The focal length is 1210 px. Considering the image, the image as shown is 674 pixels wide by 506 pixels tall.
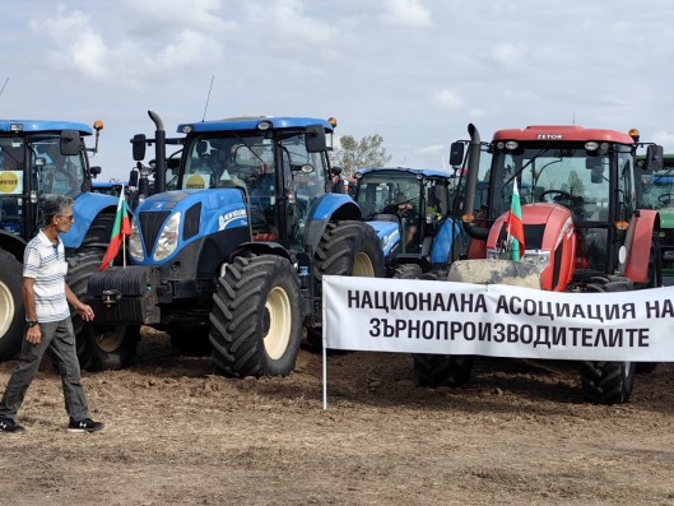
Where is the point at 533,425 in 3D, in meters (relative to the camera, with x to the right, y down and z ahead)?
(1.46, 1.28, 9.09)

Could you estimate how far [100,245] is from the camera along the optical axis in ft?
38.7

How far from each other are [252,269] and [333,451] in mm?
3138

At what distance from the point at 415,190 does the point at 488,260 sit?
9.11 metres

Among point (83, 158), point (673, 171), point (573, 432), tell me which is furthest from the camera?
point (673, 171)

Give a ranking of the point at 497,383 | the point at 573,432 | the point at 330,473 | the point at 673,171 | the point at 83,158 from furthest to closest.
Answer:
the point at 673,171
the point at 83,158
the point at 497,383
the point at 573,432
the point at 330,473

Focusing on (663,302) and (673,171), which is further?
(673,171)

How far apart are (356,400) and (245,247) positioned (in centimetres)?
206

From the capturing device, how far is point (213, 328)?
10.6m

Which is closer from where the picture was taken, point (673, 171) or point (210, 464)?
point (210, 464)

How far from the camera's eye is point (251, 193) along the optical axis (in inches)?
482

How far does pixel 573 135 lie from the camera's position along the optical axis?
11.0 meters

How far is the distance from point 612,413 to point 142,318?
4.02 meters

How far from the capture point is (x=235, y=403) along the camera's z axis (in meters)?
9.86

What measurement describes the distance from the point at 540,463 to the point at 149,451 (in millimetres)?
2530

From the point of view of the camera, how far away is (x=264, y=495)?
22.3 feet

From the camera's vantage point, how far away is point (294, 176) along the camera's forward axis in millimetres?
12411

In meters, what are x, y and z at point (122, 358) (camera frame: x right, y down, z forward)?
(-2.05, 1.02, 11.63)

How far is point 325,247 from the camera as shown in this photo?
12812mm

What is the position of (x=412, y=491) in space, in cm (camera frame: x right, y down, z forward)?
(42, 135, 687)

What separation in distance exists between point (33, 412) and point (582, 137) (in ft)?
17.6

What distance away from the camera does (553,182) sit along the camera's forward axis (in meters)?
11.3

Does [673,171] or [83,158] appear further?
[673,171]
